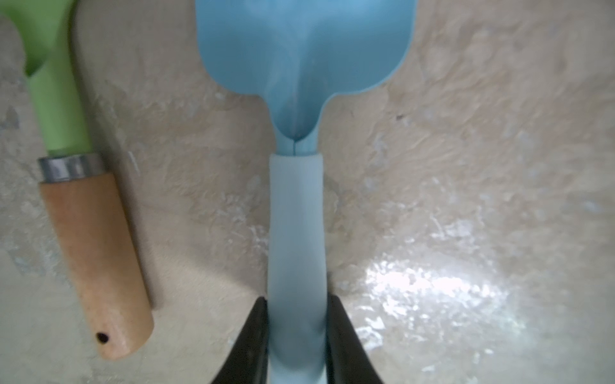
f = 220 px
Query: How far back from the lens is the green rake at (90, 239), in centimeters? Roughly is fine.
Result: 8 centimeters
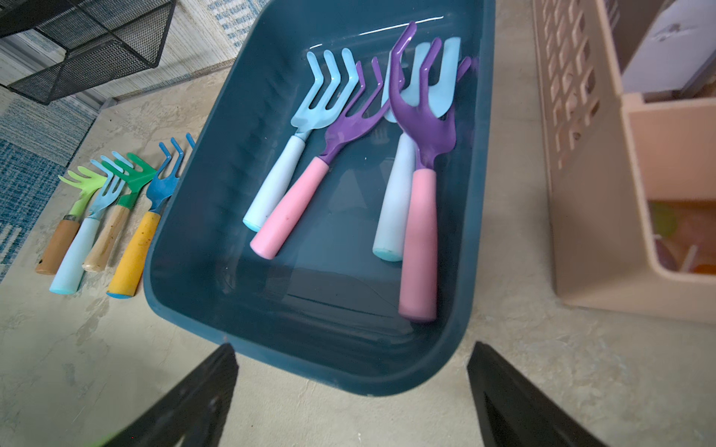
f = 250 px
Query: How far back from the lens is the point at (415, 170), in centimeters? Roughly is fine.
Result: 21 centimeters
